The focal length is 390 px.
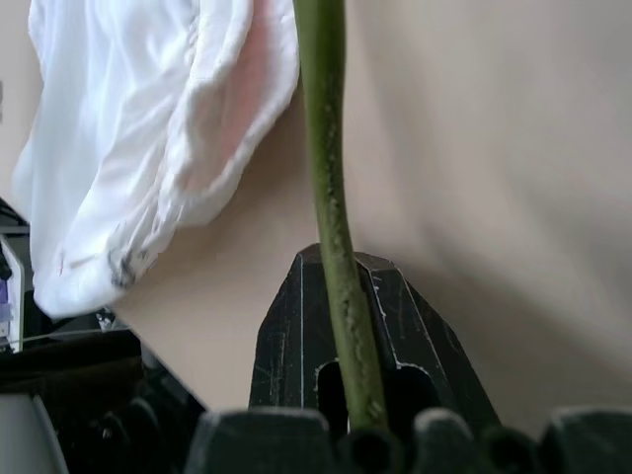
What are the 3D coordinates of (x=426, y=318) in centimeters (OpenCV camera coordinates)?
(1.9, 1.4, 6.6)

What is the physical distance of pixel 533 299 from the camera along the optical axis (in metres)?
0.085

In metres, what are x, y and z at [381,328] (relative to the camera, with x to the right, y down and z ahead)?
(0.011, 0.015, 0.063)

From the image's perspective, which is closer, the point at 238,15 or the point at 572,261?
the point at 572,261

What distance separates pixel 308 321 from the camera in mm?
64

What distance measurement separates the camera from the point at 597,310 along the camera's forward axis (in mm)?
78

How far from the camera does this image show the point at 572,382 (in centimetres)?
8.1

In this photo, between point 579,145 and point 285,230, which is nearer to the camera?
point 579,145

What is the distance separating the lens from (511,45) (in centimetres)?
8.9

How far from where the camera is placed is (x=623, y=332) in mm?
76

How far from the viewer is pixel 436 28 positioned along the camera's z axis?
0.100 meters

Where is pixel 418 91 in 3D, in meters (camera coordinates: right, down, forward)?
(0.028, -0.038, 0.102)

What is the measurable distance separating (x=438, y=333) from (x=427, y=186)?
0.046 metres

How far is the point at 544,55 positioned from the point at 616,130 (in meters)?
0.022

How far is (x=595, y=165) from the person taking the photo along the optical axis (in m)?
0.079

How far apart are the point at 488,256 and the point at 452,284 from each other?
11mm

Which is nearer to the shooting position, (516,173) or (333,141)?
(333,141)

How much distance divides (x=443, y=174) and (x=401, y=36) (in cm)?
4.1

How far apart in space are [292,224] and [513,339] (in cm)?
6.5

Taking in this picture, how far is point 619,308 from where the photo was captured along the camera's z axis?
7.6cm

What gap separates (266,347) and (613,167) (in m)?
0.077
